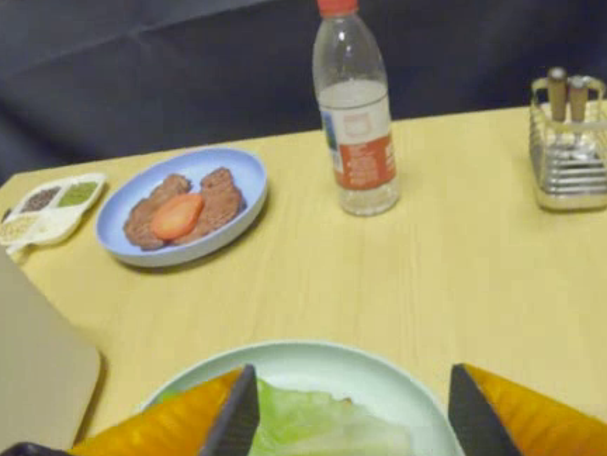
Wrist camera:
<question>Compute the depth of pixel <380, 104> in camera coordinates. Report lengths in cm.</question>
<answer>The range from the camera to pixel <380, 104> is 37.5 centimeters.</answer>
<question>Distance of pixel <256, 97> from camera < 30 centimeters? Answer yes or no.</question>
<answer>no</answer>
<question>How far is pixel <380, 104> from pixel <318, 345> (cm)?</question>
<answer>The Euclidean distance from pixel <380, 104> to pixel <318, 345> measures 23.4 centimeters.</answer>
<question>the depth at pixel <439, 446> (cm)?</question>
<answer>The distance between the lens and pixel <439, 446> is 22.1 centimeters.</answer>
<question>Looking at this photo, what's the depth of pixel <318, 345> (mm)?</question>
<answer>Pixel <318, 345> appears at a camera distance of 295 millimeters.</answer>
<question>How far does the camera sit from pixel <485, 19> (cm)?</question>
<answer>Measured from the camera, pixel <485, 19> is 58.9 centimeters away.</answer>
